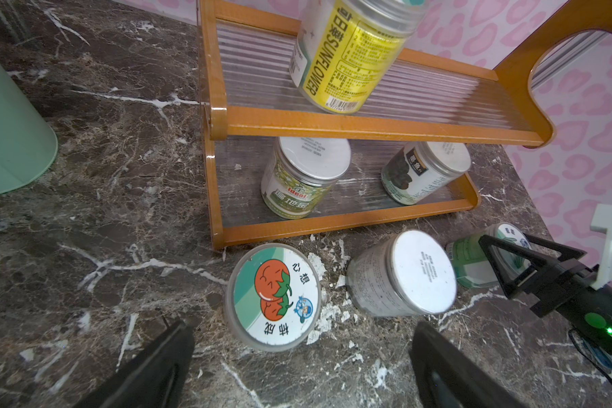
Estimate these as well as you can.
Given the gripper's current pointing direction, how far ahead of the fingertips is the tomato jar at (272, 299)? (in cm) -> 7.5
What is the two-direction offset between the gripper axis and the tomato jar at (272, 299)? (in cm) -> left 2.4, down 6.7
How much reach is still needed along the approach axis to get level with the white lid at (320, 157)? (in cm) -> 16.8
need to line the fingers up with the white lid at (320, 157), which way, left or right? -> right
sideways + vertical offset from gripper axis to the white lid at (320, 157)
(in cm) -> right 2.0, up 2.1
